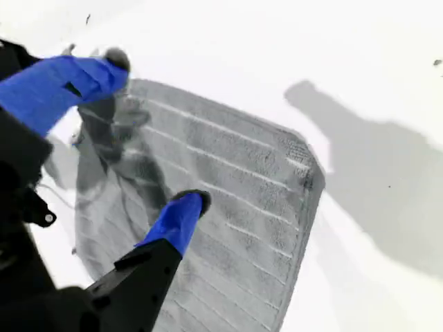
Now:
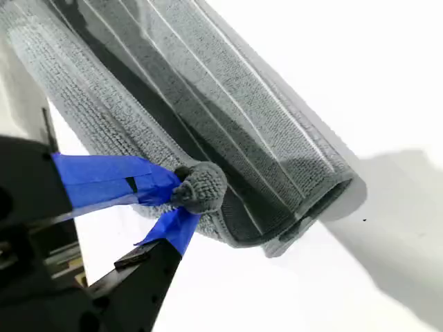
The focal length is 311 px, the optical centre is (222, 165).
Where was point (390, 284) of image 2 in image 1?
out of view
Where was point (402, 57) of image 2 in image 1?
[327, 268]
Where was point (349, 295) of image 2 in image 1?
out of view
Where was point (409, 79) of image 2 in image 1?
[336, 280]
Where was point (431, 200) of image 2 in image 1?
out of view
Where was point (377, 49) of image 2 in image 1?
[312, 262]
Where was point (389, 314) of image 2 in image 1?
out of view
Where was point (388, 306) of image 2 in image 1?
out of view
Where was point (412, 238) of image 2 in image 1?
out of view
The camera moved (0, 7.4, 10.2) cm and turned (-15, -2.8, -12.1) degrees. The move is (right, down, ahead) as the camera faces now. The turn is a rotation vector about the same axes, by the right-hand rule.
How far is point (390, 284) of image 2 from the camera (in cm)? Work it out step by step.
Match in image 1: out of view, so can't triangulate
Depth ≈ 16.5 cm
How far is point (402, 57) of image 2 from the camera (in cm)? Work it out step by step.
Match in image 1: (327, 268)
Lens distortion: small
Without the rotation = (327, 268) rotated by (15, 2.8, 12.1) degrees = (323, 205)
Parallax in y = 205 - 57 = 148 px
Pixels from centre = 205 - 165 = 40 px
Depth = (focal length * move down - pixels from centre * move ahead) / parallax = (311 * 7.4 - 40 * 10.2) / 148 = (2301.4 - 408) / 148 = 1893.4 / 148 = 12.8 cm
